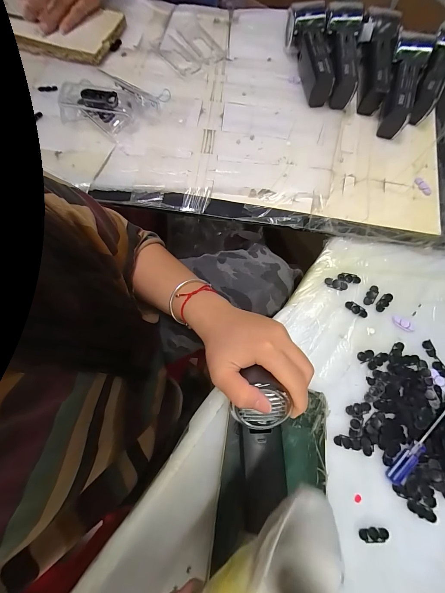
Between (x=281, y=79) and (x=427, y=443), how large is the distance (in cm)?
55.2

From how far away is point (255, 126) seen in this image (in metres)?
0.377

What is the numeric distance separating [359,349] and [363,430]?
3.62 inches

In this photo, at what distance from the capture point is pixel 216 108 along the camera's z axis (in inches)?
15.38

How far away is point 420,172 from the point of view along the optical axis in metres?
0.376

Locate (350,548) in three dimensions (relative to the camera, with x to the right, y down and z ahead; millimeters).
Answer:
(134, 264, 261)

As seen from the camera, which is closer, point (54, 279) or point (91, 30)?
point (54, 279)

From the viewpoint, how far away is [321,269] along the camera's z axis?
0.343 meters

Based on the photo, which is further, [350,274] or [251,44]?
[251,44]

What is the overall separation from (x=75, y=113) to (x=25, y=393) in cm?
42.1

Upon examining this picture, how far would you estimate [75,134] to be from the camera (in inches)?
15.27

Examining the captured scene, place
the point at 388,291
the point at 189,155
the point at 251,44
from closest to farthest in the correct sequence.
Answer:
the point at 388,291, the point at 189,155, the point at 251,44

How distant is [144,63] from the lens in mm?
419

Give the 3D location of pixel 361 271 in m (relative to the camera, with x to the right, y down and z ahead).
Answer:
(0.188, -0.034, 0.337)

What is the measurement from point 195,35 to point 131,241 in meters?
0.398

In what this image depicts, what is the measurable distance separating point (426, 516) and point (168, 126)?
1.936ft

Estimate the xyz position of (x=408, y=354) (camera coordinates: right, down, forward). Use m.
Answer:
(0.231, 0.072, 0.309)

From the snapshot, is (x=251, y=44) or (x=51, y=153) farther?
(x=251, y=44)

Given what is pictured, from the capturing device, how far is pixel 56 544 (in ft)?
0.828

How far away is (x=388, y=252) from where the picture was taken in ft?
1.129

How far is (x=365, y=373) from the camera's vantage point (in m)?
0.305

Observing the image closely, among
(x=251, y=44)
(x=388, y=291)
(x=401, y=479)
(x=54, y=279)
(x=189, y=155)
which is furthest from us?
(x=251, y=44)
